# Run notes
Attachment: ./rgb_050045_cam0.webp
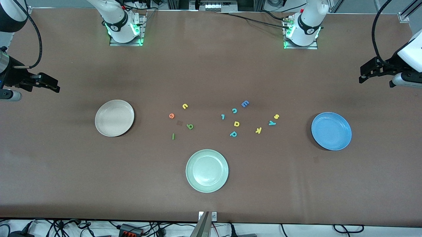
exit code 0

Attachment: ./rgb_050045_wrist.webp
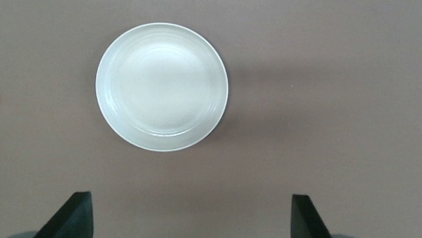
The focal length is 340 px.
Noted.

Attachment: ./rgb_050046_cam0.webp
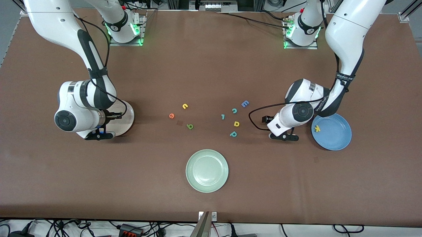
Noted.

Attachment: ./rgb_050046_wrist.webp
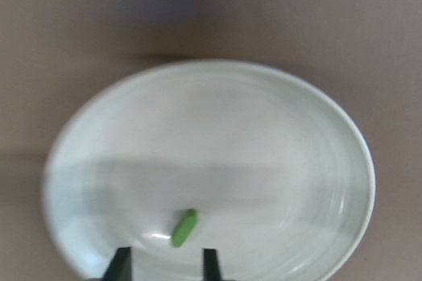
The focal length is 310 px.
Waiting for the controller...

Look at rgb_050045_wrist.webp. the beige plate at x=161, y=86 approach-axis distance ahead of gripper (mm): 368
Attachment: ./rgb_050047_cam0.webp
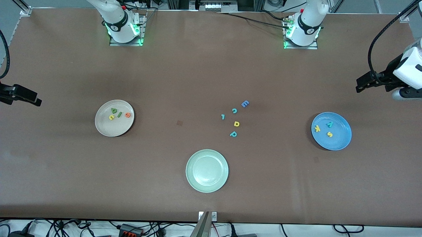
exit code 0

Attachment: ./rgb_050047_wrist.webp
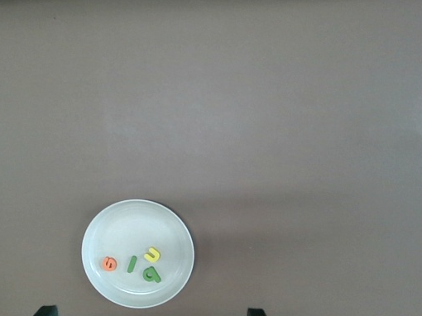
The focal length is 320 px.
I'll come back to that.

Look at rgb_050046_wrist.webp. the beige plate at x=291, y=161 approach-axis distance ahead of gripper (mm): 34
